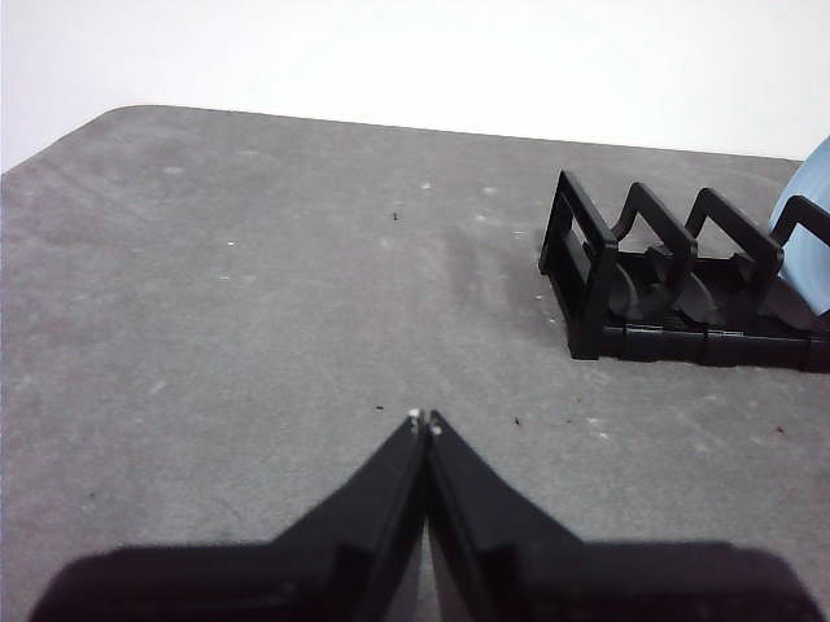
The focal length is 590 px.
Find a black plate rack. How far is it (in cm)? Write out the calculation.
Pixel: (662, 303)
Edges: (540, 263), (779, 276)
Size in pixels = √((779 − 540)² + (276 − 263)²) = 239 px
True size ≈ 16.2 cm
Depth = focal length × true size ÷ size in pixels = 590 × 16.2 ÷ 239 = 40.0 cm
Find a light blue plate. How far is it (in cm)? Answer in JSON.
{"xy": [806, 268], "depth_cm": 41.3}
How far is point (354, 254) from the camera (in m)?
0.450
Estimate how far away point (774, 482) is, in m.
0.293
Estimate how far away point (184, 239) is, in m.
0.443
